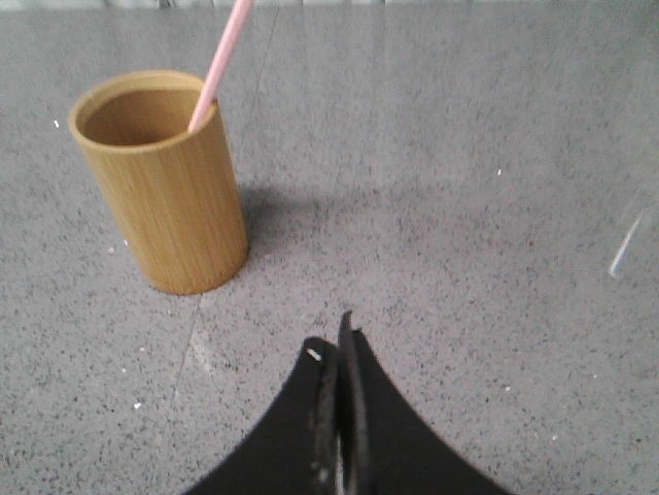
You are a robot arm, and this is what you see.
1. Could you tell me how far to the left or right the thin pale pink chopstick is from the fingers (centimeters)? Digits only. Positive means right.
-5.3
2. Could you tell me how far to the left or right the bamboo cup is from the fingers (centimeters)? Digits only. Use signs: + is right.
-9.3
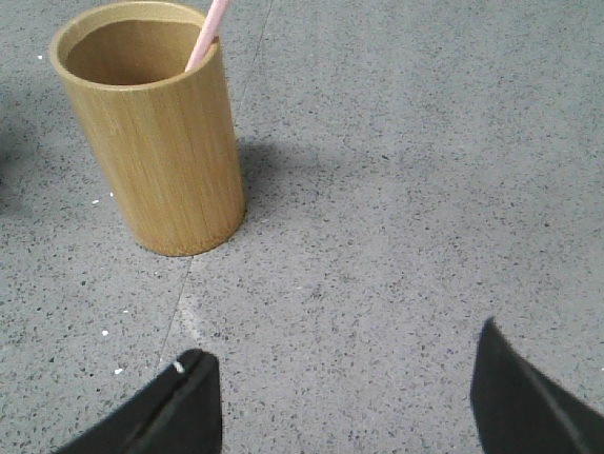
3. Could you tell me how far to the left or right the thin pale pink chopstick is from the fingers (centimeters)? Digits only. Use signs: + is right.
-7.1
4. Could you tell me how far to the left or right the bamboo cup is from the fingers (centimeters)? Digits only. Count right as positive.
-9.1
